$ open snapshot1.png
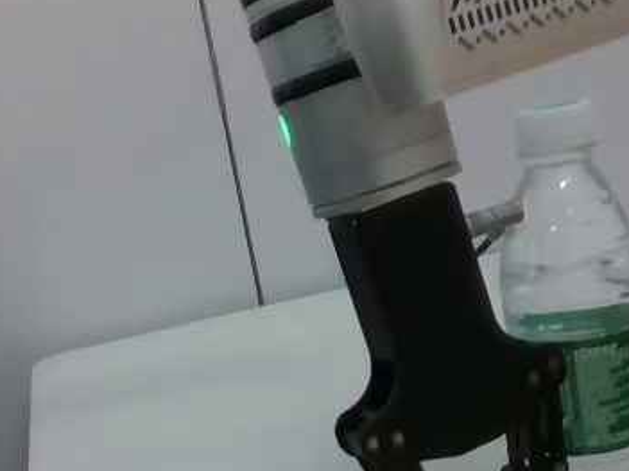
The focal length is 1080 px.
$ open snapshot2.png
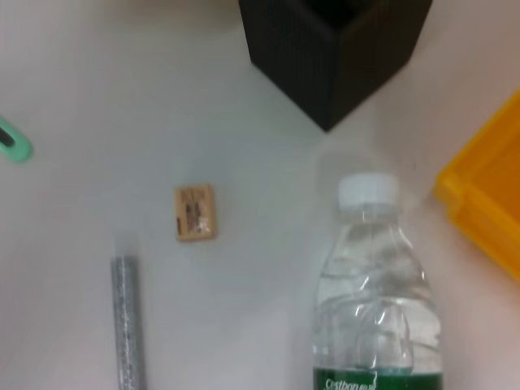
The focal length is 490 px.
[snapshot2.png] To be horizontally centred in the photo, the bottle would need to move left.
